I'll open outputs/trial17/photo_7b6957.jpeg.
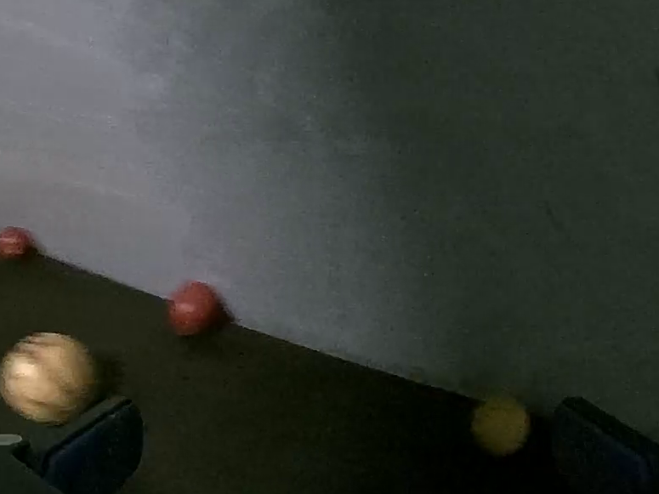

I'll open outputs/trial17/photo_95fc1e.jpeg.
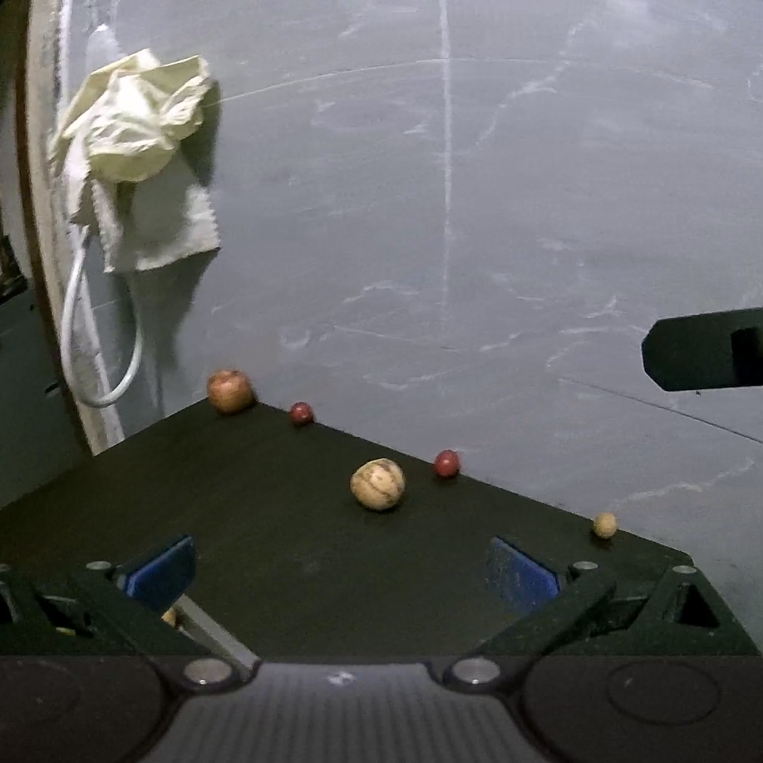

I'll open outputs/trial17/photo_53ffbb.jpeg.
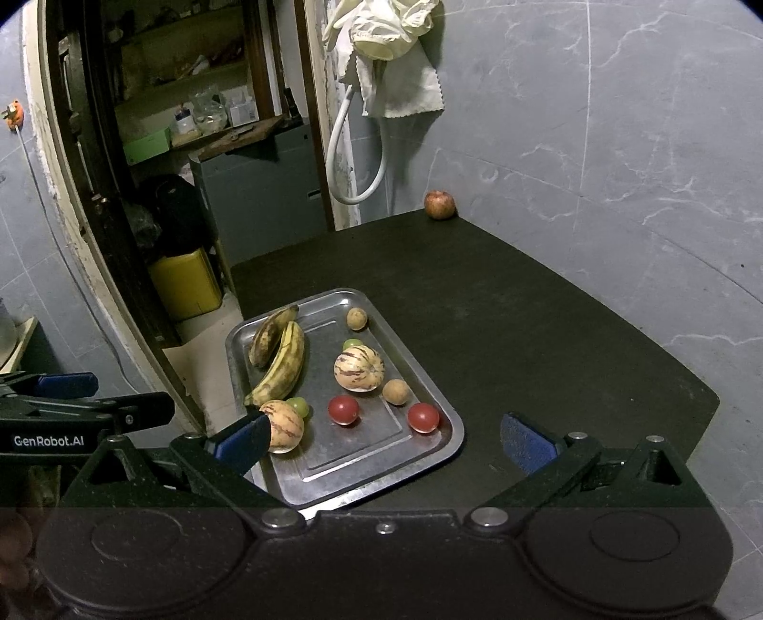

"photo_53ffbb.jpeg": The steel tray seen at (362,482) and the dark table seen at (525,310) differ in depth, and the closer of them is the steel tray.
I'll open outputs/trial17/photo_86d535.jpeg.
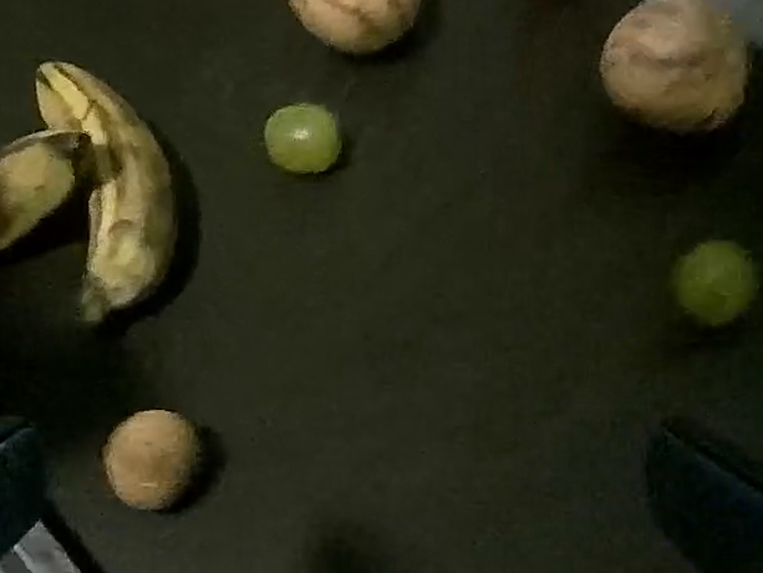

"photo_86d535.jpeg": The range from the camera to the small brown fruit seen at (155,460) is 251 mm.
